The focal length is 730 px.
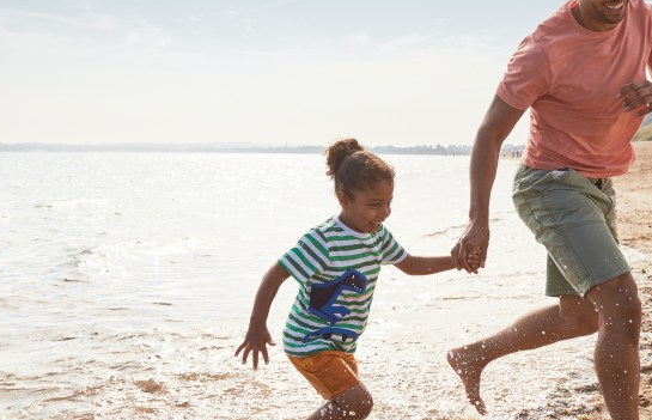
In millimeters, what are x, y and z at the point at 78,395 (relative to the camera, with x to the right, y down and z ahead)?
(-1631, 1230, 5042)

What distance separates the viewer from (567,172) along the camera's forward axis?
3.23m

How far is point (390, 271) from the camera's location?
9.83 metres

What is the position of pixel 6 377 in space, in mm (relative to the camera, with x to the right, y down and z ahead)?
(-2315, 1221, 5588)

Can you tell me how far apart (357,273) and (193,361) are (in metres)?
2.84

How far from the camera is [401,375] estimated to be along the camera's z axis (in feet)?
16.5

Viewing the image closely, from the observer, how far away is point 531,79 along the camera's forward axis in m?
3.10

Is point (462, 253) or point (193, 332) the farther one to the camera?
point (193, 332)

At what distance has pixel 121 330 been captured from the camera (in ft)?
23.0

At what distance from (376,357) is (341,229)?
251cm

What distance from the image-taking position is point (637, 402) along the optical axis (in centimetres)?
297

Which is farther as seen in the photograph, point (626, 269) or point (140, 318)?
point (140, 318)

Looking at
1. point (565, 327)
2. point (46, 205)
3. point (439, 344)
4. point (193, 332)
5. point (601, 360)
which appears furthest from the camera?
point (46, 205)

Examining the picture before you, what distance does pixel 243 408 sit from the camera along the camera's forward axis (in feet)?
15.0

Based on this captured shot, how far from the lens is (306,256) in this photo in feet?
10.6

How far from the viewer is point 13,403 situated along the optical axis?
16.2 feet

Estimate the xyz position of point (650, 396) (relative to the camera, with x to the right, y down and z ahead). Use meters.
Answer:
(1.78, 1.03, 3.87)

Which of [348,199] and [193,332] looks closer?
[348,199]

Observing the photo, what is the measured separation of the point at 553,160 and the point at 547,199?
19cm

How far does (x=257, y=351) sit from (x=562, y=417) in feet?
5.62

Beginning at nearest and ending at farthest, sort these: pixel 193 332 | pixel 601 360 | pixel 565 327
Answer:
pixel 601 360, pixel 565 327, pixel 193 332

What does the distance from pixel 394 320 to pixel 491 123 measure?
3.95m

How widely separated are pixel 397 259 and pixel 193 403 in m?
1.95
